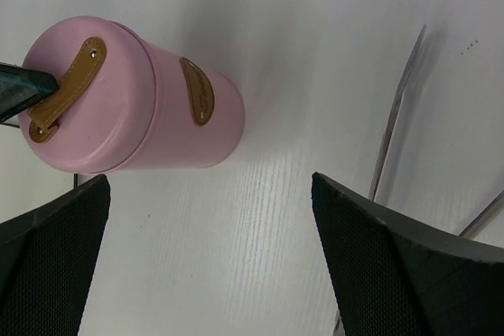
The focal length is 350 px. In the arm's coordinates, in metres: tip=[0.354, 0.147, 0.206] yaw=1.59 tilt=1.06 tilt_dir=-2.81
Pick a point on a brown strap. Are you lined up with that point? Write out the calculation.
Brown strap: pixel (89, 60)
Where the gripper would land if lowered vertically: (314, 177)
Error right in the picture ≈ -0.097 m
Error up in the picture ≈ 0.075 m
Picture right, in the arm's axes = (cos(yaw), sin(yaw)) = (cos(1.59), sin(1.59)) = (-0.019, 1.000)
Picture up, in the arm's axes = (-sin(yaw), cos(yaw)) = (-1.000, -0.019)
Move = error right × picture right + error up × picture up = -0.097 × (-0.019, 1.000) + 0.075 × (-1.000, -0.019) = (-0.073, -0.098) m
New position = tip + move = (0.354, 0.147) + (-0.073, -0.098) = (0.281, 0.049) m
Length of the move = √((-0.073)² + (-0.098)²) = 0.122 m
Lined up (within 0.02 m)? 0.122 ≥ 0.02, so no
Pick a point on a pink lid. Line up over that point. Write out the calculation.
Pink lid: pixel (103, 127)
Where the gripper would land if lowered vertically: (314, 177)
Error right in the picture ≈ -0.089 m
Error up in the picture ≈ 0.033 m
Picture right, in the arm's axes = (cos(yaw), sin(yaw)) = (cos(1.59), sin(1.59)) = (-0.019, 1.000)
Picture up, in the arm's axes = (-sin(yaw), cos(yaw)) = (-1.000, -0.019)
Move = error right × picture right + error up × picture up = -0.089 × (-0.019, 1.000) + 0.033 × (-1.000, -0.019) = (-0.031, -0.090) m
New position = tip + move = (0.354, 0.147) + (-0.031, -0.090) = (0.323, 0.057) m
Length of the move = √((-0.031)² + (-0.090)²) = 0.095 m
Lined up before moving (within 0.02 m)? 0.095 ≥ 0.02, so no
